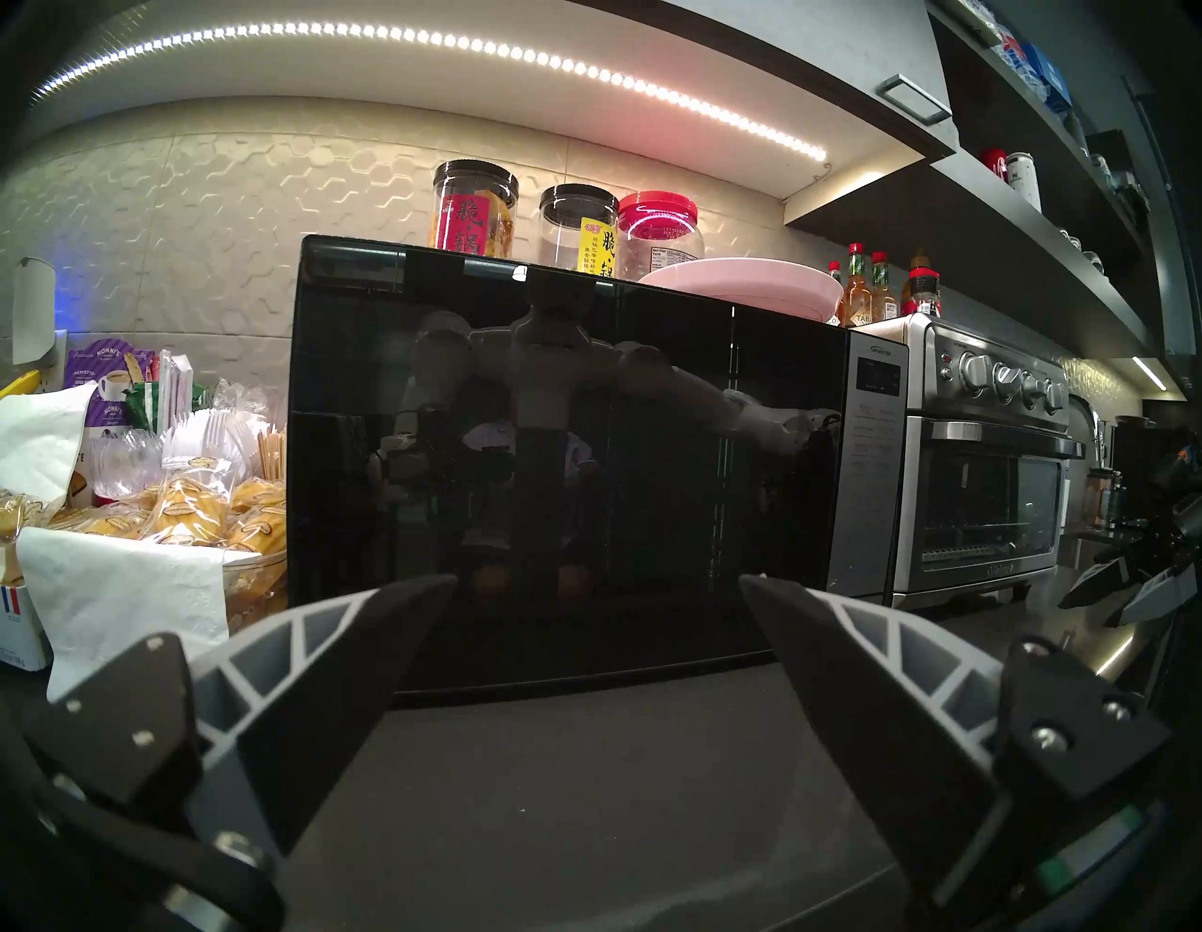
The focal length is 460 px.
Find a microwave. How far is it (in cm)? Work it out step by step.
Pixel: (594, 448)
Edge pixels: (566, 683), (609, 278)
Apparent size = √((609 − 566)² + (683 − 278)²) = 407 px
True size ≈ 28.9 cm
Depth = focal length × true size ÷ apparent size = 460 × 28.9 ÷ 407 = 32.7 cm
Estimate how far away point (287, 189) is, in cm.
55.7
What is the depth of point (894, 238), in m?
0.802
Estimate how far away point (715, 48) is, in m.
0.409
